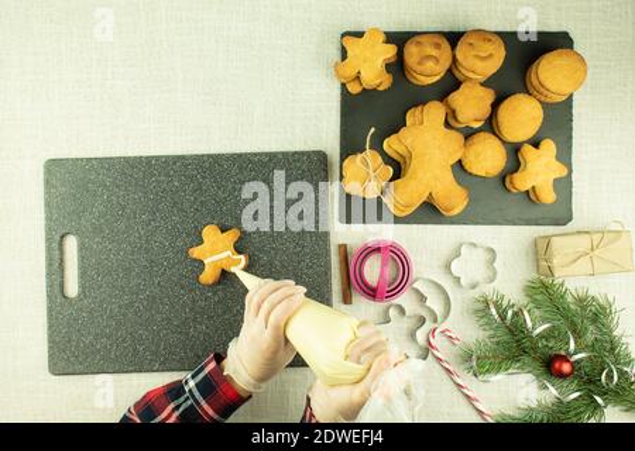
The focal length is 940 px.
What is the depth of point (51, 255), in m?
1.247
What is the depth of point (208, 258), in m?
1.221
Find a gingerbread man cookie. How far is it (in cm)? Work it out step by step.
Position in the image: (426, 164)
Endpoints: (426, 103), (426, 200)
Size in pixels = 200 − 103 = 97 px
Real size ≈ 12.3 cm
Depth = focal length × real size ÷ size in pixels = 940 × 12.3 ÷ 97 = 119.2 cm
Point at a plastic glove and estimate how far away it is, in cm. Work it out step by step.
Position in the image: (264, 334)
Endpoints: (244, 389), (284, 281)
Size in pixels = √((284 − 244)² + (389 − 281)²) = 115 px
Real size ≈ 12.5 cm
Depth = focal length × real size ÷ size in pixels = 940 × 12.5 ÷ 115 = 102.2 cm
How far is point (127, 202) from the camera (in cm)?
124.3
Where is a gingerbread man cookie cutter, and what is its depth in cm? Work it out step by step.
Position in the image: (416, 317)
Endpoints: (398, 346), (440, 283)
Size in pixels = √((440 − 398)² + (346 − 283)²) = 76 px
Real size ≈ 9.9 cm
Depth = focal length × real size ÷ size in pixels = 940 × 9.9 ÷ 76 = 122.4 cm
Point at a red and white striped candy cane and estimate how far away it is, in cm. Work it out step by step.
Position in the image: (455, 374)
Endpoints: (432, 329), (487, 422)
Size in pixels = √((487 − 432)² + (422 − 329)²) = 108 px
Real size ≈ 14.2 cm
Depth = focal length × real size ÷ size in pixels = 940 × 14.2 ÷ 108 = 123.6 cm
